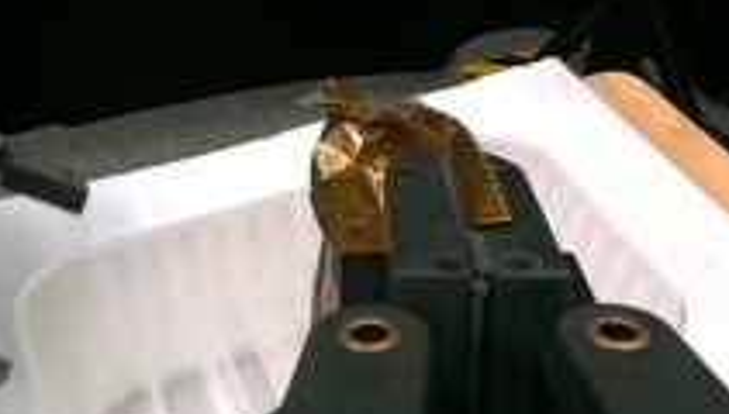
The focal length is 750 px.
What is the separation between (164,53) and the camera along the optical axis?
1.51 meters

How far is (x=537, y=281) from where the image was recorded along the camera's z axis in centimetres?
7.9

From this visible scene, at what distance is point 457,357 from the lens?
3.15 inches

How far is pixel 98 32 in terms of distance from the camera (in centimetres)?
143.2

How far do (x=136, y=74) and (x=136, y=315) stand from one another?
1294 millimetres

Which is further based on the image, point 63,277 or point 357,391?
point 63,277

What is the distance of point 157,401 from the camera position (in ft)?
1.16

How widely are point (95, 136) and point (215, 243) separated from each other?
1.33 m

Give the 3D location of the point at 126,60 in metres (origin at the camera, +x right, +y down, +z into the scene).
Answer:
(-0.475, -0.294, 1.494)

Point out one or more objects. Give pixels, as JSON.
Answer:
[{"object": "foil", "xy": [364, 167]}]

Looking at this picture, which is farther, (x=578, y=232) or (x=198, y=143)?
(x=198, y=143)

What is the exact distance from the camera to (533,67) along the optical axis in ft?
1.85

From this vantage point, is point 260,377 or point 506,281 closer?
point 506,281

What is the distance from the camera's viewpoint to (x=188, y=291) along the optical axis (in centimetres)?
33.3

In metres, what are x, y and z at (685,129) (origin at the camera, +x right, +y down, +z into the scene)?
(0.239, -0.058, 0.548)

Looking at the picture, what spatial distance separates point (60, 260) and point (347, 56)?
143.2 centimetres

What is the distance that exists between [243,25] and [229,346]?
4.134 ft

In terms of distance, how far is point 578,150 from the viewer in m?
0.50
